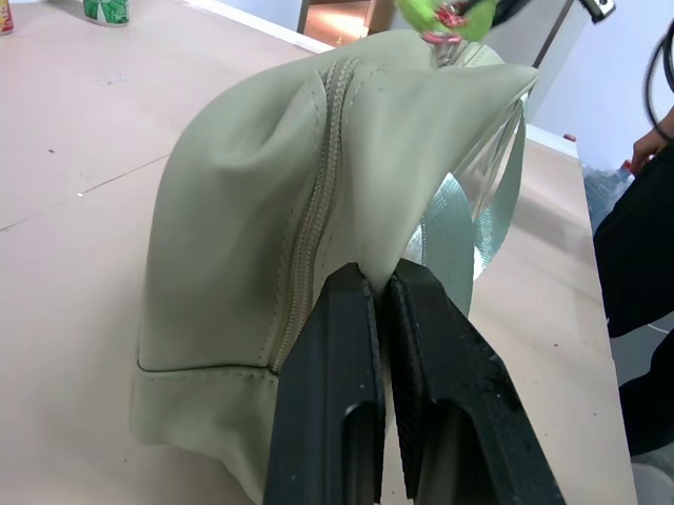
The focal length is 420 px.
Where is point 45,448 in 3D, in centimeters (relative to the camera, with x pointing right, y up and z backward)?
(-11.8, -7.9, -16.2)

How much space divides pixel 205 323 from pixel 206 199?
0.035m

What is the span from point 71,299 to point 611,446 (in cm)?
31.0

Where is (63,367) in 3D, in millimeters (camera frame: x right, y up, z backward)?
(-128, -54, -188)

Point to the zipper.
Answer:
(317,211)

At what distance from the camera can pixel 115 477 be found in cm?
15.9

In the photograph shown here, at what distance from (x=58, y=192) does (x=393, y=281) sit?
0.287 metres

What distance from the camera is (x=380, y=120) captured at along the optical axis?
10.0 cm

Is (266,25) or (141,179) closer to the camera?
(141,179)

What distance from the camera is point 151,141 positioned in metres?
0.358

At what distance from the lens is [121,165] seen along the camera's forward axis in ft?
1.051

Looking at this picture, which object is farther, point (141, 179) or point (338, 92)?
point (141, 179)

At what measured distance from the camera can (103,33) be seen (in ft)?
1.754

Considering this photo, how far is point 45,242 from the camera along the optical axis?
242 millimetres

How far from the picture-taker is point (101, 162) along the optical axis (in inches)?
12.49

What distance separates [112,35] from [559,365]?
63.3 cm

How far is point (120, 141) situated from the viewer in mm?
348
